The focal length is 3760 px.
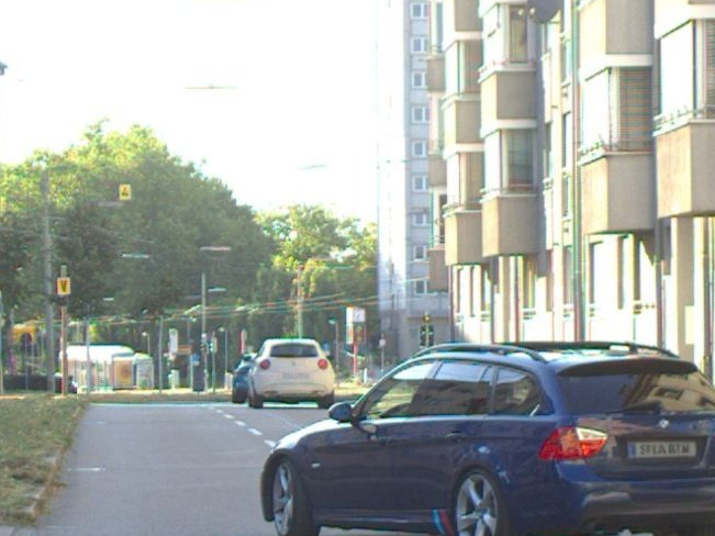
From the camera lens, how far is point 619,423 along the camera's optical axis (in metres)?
24.0

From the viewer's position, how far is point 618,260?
73667mm

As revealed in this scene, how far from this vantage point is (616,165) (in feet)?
218

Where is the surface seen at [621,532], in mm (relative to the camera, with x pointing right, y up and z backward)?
(1687, -1681, -24175)

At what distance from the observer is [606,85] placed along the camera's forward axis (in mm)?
74646

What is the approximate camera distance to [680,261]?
217 feet

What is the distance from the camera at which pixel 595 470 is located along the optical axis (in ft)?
79.4

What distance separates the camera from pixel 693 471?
78.9 feet

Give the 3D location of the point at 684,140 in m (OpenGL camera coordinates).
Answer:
(5.48, 2.13, -63.56)

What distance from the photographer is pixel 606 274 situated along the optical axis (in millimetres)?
77786

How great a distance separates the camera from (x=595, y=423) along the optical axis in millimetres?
24165
